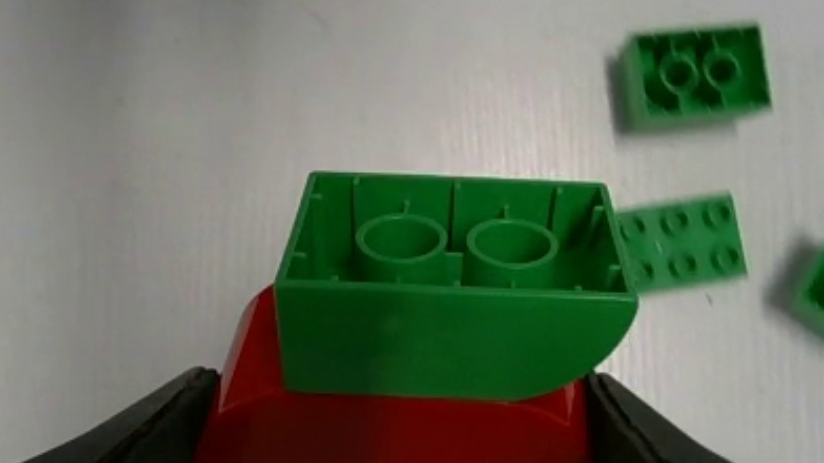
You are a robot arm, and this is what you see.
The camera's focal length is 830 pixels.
Which way should I push the green brick seen at column 680, row 245 to get it farther from the green lego seen at column 423, row 287: left or right, from the camera's view? right
If a sonar at the camera pinged, whose echo would come back first, the green brick seen at column 680, row 245 or the green lego seen at column 423, row 287? the green lego
Is the x-value of the green lego seen at column 423, row 287 larger than that of the green brick seen at column 680, row 245 in the image? no
